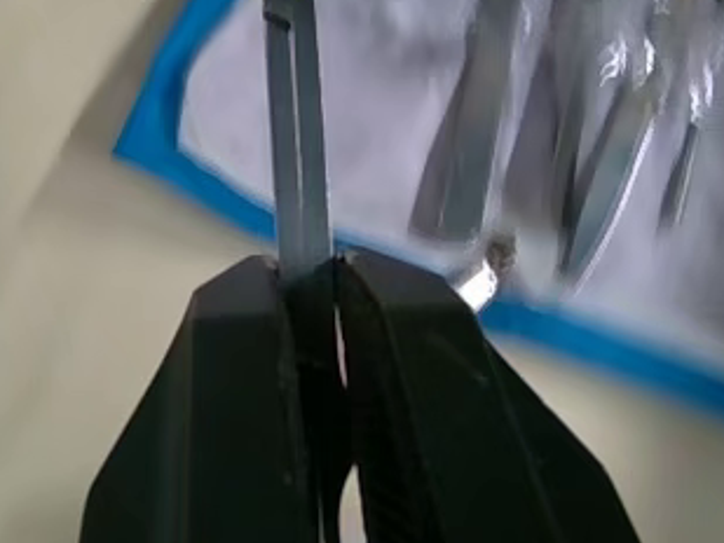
Question: What distance is the spot at pixel (565, 125) from the camera at?
Answer: around 232 mm

Question: Which one is more in the foreground, the spot at pixel (139, 225) or the spot at pixel (643, 31)?
Answer: the spot at pixel (139, 225)

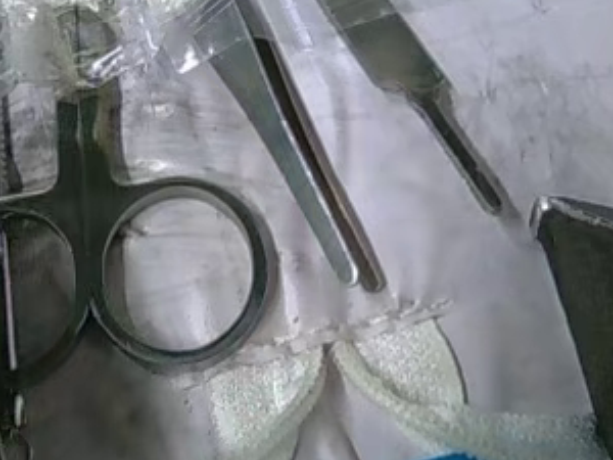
Question: What distance is the spot at pixel (43, 446) from the camera at?
Answer: around 87 mm

Question: Which one is more in the foreground, the spot at pixel (419, 418) or the spot at pixel (344, 35)?
Answer: the spot at pixel (419, 418)

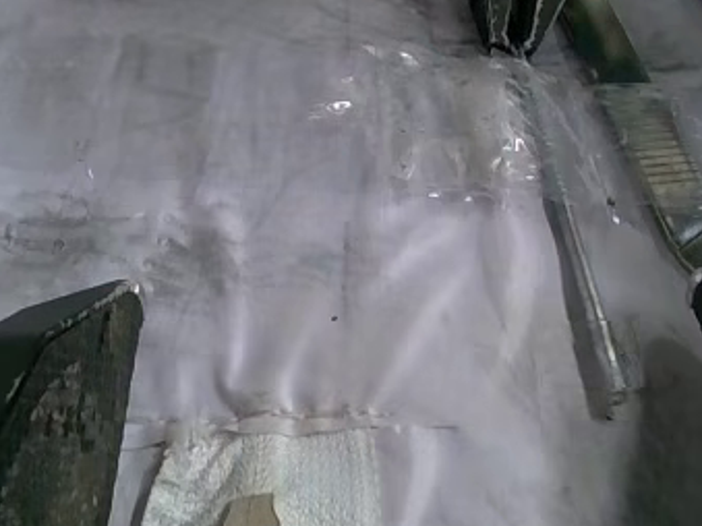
Question: What distance is the spot at pixel (243, 479) from the camera at?
Answer: around 96 mm

Question: Which one is more in the foreground, the spot at pixel (266, 493) or the spot at pixel (311, 92)?
Answer: the spot at pixel (266, 493)

